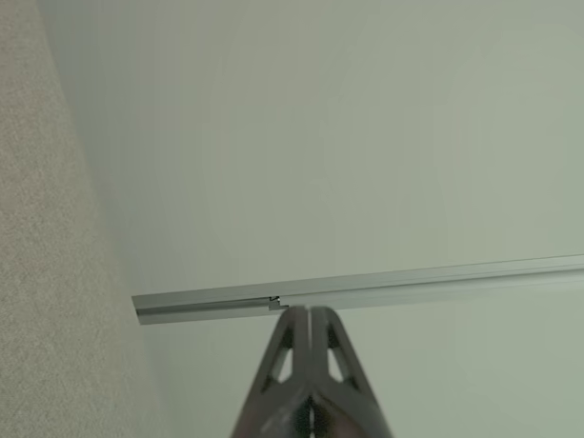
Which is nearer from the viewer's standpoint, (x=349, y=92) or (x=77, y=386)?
(x=77, y=386)

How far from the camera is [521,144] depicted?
0.552 metres

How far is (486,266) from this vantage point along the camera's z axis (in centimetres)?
63.0

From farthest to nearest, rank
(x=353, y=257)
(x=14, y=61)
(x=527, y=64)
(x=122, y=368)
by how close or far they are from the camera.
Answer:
(x=353, y=257) → (x=527, y=64) → (x=122, y=368) → (x=14, y=61)

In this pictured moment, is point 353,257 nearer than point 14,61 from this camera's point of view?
No

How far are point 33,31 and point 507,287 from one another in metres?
0.613

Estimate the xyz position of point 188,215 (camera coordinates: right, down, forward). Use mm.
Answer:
(-132, -3, 615)

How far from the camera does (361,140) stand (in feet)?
1.791

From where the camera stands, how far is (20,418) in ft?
0.787

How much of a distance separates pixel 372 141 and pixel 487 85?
0.454ft

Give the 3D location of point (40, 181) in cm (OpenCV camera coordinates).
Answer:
(-15.5, -2.3, 30.2)

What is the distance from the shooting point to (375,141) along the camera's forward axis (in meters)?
0.546

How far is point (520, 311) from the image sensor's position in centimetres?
67.5

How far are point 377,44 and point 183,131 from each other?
0.237 meters

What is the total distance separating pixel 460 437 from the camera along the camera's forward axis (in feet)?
2.569

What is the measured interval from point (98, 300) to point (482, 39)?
1.481 ft

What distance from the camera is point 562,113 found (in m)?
0.539

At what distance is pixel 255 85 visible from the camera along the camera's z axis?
1.733ft

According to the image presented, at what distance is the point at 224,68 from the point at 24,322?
1.149ft

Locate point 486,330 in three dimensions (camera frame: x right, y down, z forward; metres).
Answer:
(0.291, 0.168, 0.684)

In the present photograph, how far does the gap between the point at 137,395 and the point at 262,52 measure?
1.180ft

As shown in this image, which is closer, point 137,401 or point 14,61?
point 14,61

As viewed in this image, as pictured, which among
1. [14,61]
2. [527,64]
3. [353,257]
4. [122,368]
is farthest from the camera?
[353,257]
